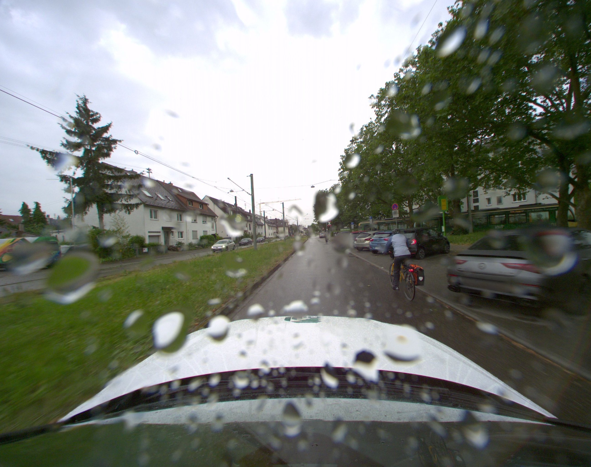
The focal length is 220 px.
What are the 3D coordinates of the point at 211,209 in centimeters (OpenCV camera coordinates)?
(-2223, -560, 5604)

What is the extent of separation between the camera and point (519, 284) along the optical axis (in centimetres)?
360

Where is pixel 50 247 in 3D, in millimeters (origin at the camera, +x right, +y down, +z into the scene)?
(-19781, 1246, 17580)

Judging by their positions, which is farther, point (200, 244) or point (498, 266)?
point (200, 244)

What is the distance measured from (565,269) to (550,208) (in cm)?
3262

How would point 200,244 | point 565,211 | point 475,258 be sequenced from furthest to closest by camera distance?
point 200,244 > point 565,211 > point 475,258

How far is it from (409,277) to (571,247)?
9.12ft

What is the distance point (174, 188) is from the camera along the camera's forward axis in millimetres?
41843

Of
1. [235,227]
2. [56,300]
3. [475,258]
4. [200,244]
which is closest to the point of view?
[475,258]

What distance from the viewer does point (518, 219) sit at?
2722 cm

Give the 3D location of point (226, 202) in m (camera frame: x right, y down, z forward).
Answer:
(-22.77, -9.06, 68.99)

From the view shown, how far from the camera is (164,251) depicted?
27299 mm

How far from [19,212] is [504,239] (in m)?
103

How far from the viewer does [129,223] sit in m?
28.1

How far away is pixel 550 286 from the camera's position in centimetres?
349

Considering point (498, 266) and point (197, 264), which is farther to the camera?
point (197, 264)

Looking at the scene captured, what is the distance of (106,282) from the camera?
8141 mm

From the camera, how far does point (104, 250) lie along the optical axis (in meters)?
20.8

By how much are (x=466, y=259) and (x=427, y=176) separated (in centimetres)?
1809

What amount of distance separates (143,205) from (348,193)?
85.7 feet

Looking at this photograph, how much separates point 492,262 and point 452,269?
2.15 ft

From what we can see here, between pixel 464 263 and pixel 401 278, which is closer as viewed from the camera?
pixel 464 263

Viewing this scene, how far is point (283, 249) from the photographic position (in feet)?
58.7
